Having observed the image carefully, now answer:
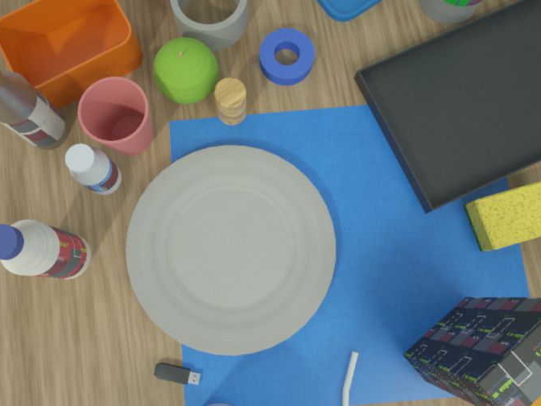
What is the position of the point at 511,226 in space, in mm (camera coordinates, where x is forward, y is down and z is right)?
(545, 26, 264)

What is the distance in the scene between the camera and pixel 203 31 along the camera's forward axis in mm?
562

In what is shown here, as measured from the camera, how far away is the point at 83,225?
55.9cm

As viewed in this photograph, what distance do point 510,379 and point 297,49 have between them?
1.379ft

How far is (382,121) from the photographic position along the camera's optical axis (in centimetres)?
58.0

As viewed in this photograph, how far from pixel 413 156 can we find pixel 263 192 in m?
0.185

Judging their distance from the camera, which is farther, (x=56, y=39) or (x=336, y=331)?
(x=56, y=39)

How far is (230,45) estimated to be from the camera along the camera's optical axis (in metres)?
0.609

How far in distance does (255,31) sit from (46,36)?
26.8 cm

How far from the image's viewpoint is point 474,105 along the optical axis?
0.604m

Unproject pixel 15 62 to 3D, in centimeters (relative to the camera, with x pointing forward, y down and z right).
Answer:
(56.2, -16.9, -30.7)

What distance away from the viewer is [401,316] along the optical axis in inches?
21.84

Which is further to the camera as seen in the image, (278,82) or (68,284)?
(278,82)

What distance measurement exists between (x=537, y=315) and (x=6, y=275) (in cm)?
54.1

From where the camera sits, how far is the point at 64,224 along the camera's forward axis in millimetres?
558

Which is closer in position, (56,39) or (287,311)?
(287,311)

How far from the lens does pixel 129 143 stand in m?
0.513
